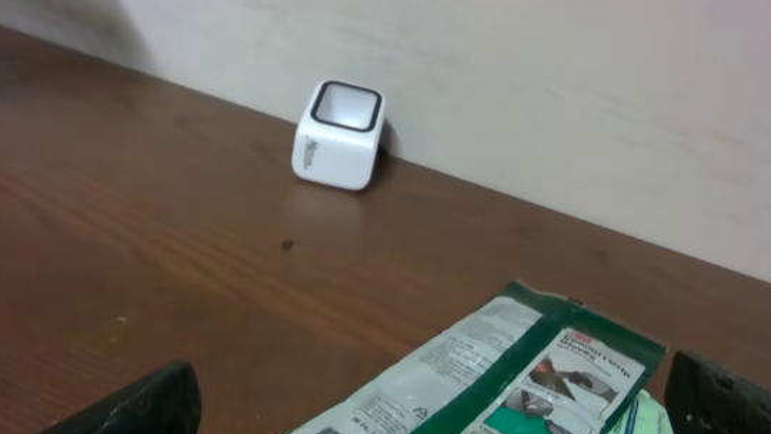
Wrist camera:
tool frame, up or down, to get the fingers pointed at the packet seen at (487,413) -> down
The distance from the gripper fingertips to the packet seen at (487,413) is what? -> 19.4 centimeters
